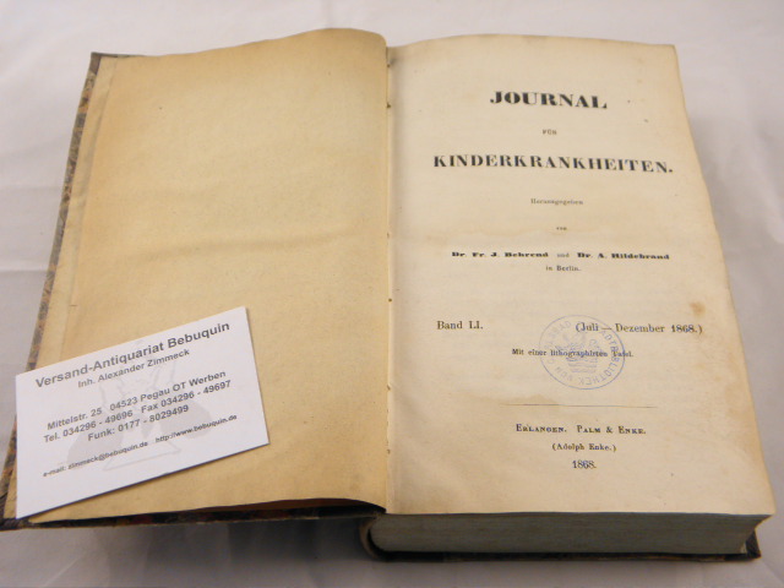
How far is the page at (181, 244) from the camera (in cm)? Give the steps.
Endpoints: (211, 50), (211, 507)
True size: about 16.8 cm
Size in the image = 507 - 50 = 457 px
Focal length: about 1000 px
Distance from the camera = focal length * true size / size in the image = 1000 * 16.8 / 457 = 36.8 cm
